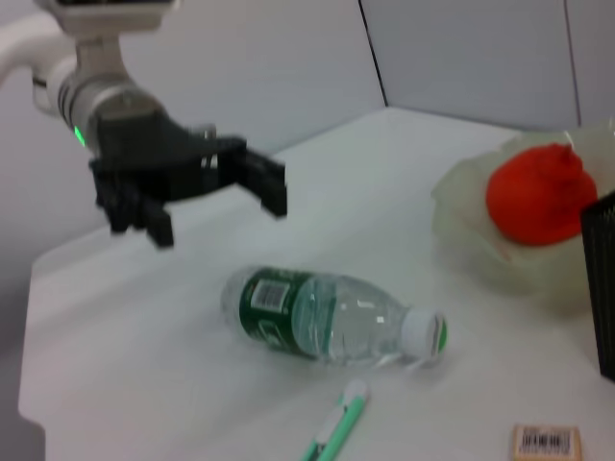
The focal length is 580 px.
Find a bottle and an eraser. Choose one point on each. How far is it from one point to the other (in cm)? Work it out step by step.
Bottle: pixel (333, 319), depth ≈ 38.7 cm
Eraser: pixel (534, 442), depth ≈ 29.4 cm
Difference across the image ≈ 10.8 cm
Depth difference = 38.7 − 29.4 = 9.3 cm
Total distance = √(difference across the image² + depth difference²) = √(10.8² + 9.3²) = 14.3 cm
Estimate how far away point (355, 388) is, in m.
0.374
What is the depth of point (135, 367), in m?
0.493
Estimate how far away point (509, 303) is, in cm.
41.8
